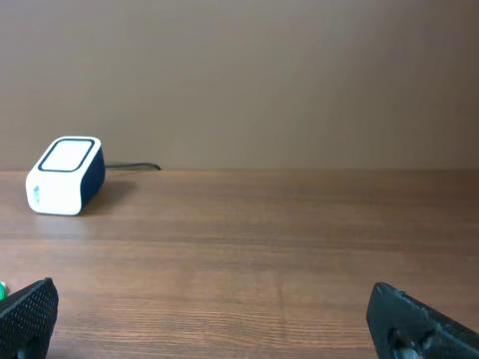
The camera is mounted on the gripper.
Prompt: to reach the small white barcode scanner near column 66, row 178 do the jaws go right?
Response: no

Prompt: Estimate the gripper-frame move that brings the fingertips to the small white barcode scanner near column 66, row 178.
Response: left 219 mm, down 127 mm and forward 362 mm

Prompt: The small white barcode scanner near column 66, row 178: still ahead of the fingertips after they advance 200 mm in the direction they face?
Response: yes

